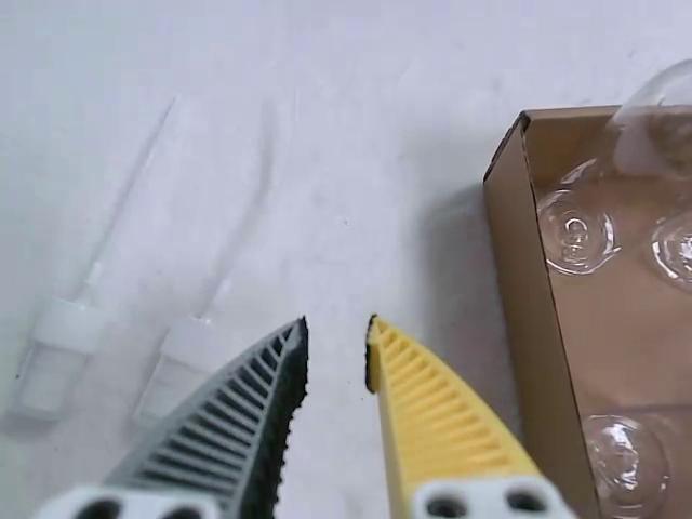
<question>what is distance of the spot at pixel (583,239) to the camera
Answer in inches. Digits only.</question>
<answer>8.6</answer>
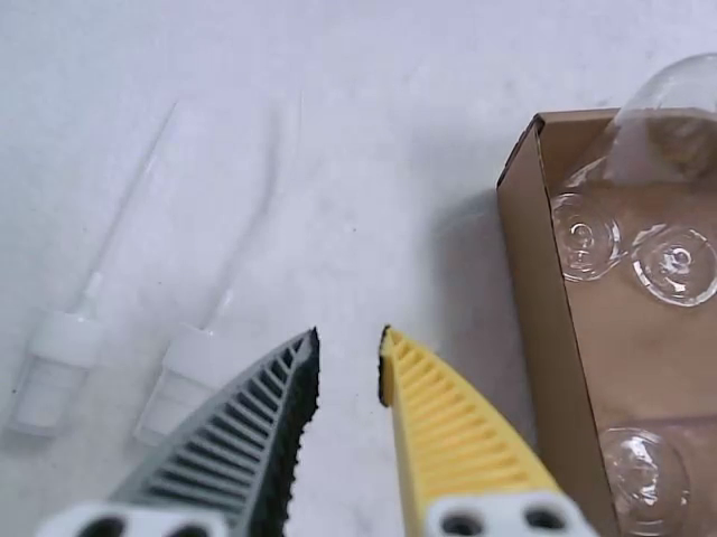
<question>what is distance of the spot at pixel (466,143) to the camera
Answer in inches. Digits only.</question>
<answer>9.4</answer>
